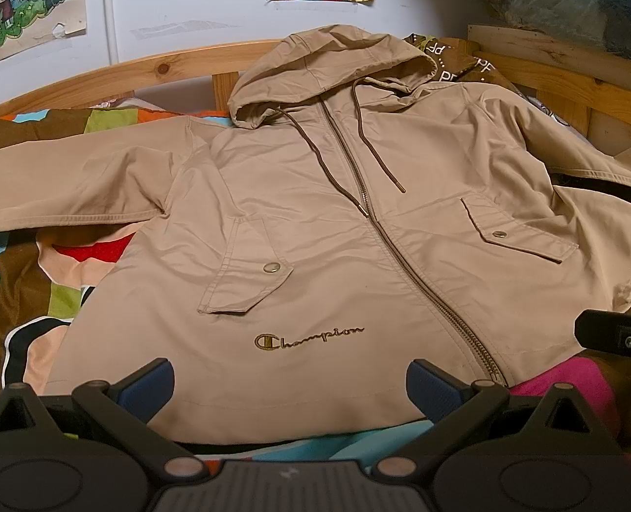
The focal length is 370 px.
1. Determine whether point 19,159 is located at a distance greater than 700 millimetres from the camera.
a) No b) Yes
a)
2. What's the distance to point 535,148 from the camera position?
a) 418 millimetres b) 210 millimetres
a)
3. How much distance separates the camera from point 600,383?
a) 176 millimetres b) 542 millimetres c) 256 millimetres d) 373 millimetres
a)
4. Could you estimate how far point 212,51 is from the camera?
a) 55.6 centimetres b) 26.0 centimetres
a)
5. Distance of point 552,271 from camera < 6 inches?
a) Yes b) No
b)
